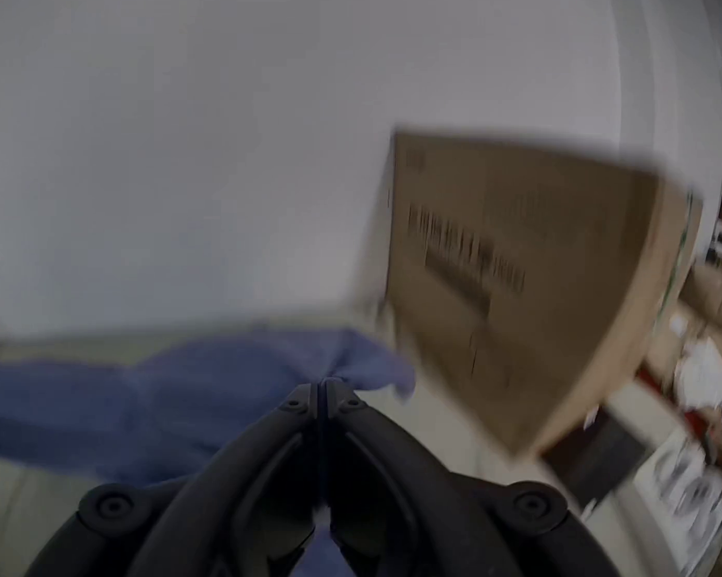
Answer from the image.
Q1. Which is closest to the camera between the spot at pixel 537,231 and the spot at pixel 425,376?
A. the spot at pixel 425,376
B. the spot at pixel 537,231
A1. B

Q2. Which is closest to the camera between the spot at pixel 334,134 and the spot at pixel 323,253?
A. the spot at pixel 323,253
B. the spot at pixel 334,134
A2. B

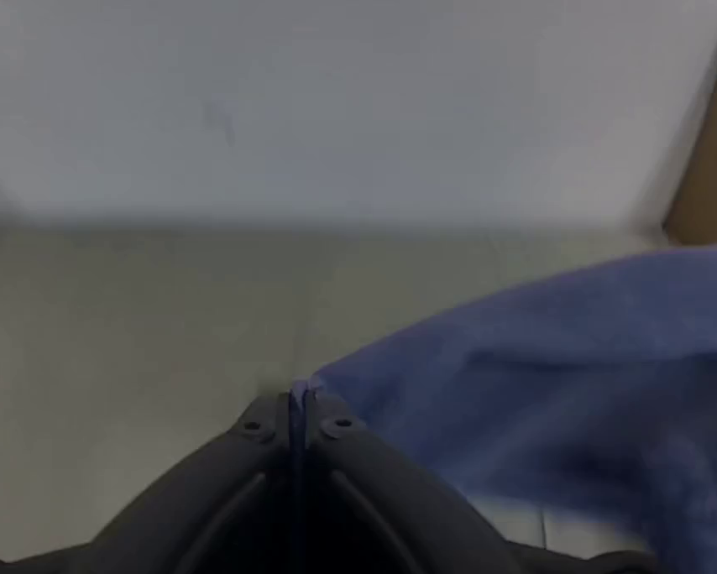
Q3. Which is closest to the camera between the spot at pixel 138,405 and the spot at pixel 327,420?
A. the spot at pixel 138,405
B. the spot at pixel 327,420
A3. B

Q4. Which is closest to the camera between the spot at pixel 34,512 and the spot at pixel 417,178?
A. the spot at pixel 417,178
B. the spot at pixel 34,512
A4. B

